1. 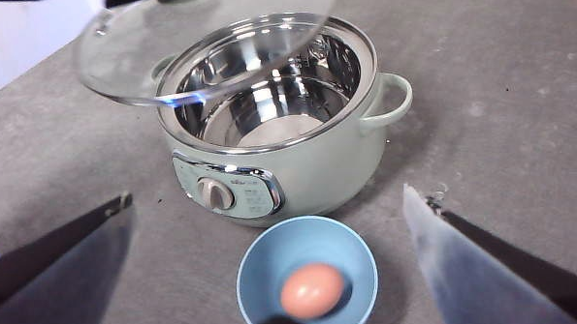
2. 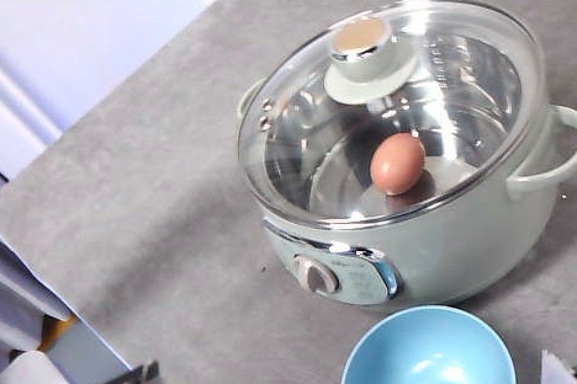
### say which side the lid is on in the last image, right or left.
Right.

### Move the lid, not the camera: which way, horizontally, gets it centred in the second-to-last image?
Right.

